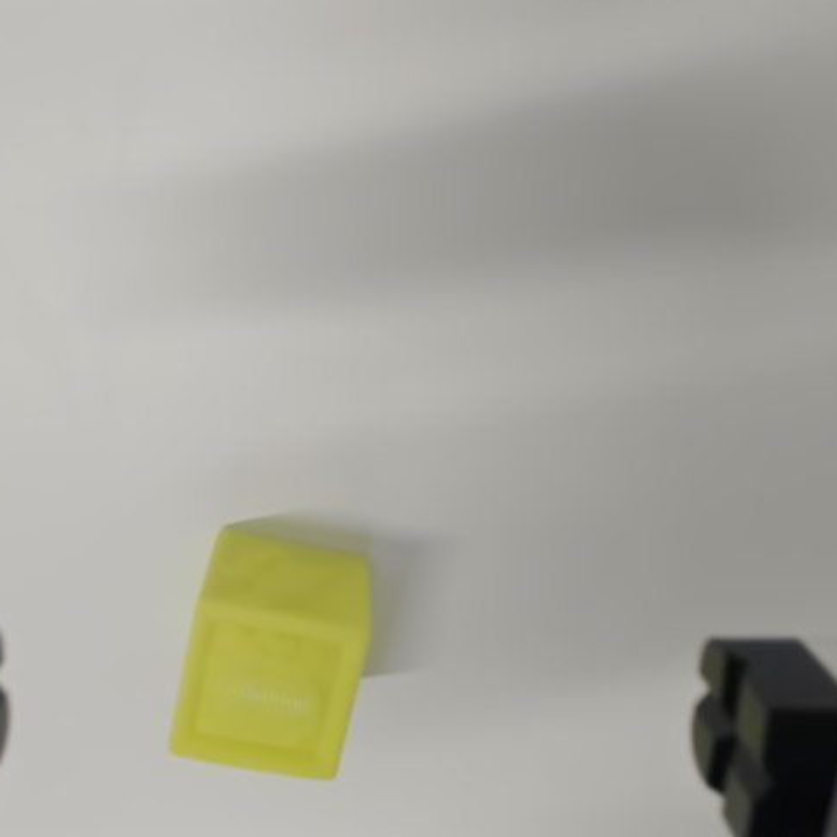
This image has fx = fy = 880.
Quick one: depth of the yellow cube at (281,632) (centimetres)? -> Depth: 27.1 centimetres.
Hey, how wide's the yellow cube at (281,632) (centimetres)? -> My estimate is 5.5 centimetres.
